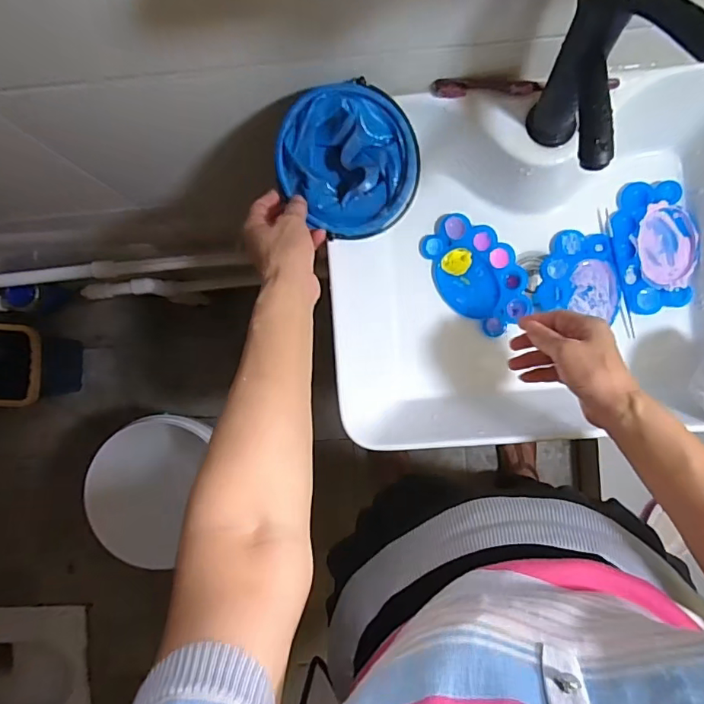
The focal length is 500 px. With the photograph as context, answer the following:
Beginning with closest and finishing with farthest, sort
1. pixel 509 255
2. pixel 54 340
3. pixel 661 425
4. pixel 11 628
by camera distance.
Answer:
pixel 661 425 → pixel 509 255 → pixel 54 340 → pixel 11 628

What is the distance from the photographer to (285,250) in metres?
0.459

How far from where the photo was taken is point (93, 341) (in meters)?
1.491

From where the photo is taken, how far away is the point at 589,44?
1.235ft

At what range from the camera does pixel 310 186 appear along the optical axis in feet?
1.702

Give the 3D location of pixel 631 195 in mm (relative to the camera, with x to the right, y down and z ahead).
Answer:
(338, -187, 585)

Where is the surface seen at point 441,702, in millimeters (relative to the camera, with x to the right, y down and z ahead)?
(41, 159, 216)

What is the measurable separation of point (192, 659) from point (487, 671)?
0.141 m

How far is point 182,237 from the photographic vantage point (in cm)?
106.0

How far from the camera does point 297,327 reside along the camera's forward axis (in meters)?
0.439

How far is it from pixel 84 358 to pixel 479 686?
1.509 meters

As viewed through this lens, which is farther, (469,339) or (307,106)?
(469,339)

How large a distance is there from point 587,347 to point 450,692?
304 millimetres

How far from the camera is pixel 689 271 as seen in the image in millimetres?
563

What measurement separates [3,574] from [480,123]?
1.715m

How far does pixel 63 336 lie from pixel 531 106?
135.8 centimetres

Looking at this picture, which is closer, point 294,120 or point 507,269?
point 294,120

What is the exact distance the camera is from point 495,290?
610 millimetres

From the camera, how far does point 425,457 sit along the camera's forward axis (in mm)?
1318

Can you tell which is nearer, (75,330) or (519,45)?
(519,45)

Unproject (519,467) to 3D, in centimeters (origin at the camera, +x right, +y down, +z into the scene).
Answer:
(42.0, 28.9, 120.0)

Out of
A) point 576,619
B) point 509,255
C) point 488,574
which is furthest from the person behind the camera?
point 509,255

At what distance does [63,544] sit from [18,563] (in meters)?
0.130
